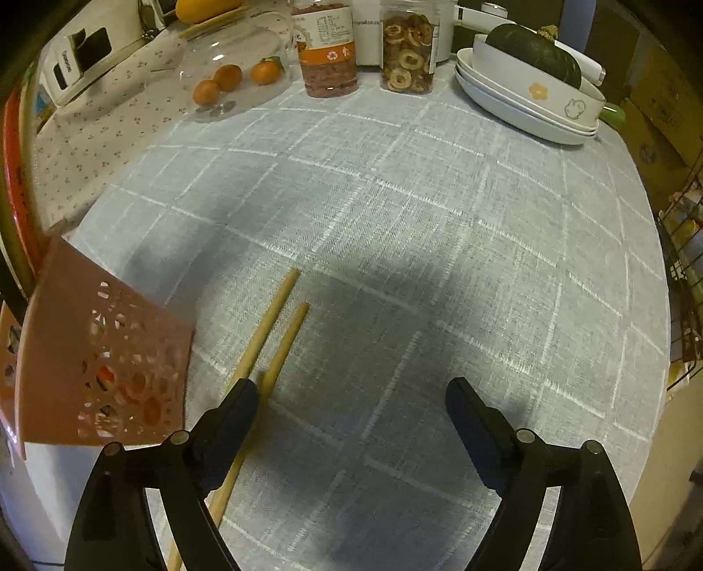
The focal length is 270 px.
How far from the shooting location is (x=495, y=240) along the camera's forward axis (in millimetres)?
140

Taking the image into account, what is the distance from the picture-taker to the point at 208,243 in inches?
6.05

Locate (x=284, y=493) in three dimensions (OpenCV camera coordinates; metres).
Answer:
(-0.032, 0.086, 0.102)

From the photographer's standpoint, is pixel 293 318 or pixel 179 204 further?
pixel 179 204

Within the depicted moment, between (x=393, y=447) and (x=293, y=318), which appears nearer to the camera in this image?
(x=393, y=447)

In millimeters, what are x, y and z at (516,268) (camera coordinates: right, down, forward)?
(93, -23, 133)

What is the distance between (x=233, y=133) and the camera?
0.654ft

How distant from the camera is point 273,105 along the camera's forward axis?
214mm

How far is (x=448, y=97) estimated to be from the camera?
20.2cm

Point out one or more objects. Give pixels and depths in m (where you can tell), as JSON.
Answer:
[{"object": "jar labels", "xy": [327, 37]}, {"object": "pink holder", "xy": [101, 351]}, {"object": "loose chopsticks", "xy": [286, 346], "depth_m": 0.128}]

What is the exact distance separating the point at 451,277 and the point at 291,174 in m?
0.127

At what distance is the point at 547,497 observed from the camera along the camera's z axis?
0.088 metres

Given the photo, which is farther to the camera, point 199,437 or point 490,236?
point 490,236

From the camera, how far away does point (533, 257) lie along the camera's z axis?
0.135 meters

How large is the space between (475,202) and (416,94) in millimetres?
159

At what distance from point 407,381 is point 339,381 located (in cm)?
3.1

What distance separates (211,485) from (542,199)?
243mm

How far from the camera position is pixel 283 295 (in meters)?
0.137
